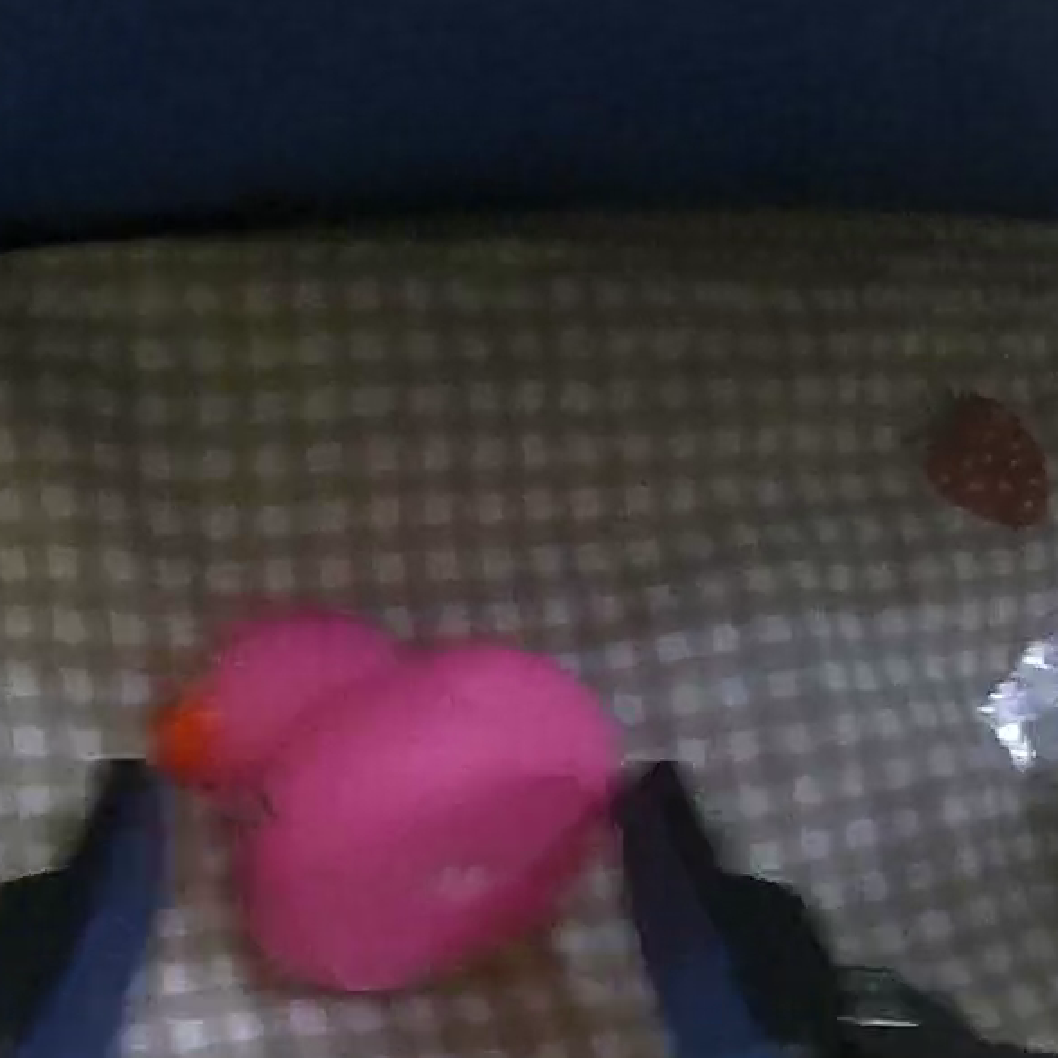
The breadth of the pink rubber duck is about 40 mm.
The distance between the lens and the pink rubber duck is 104 mm.
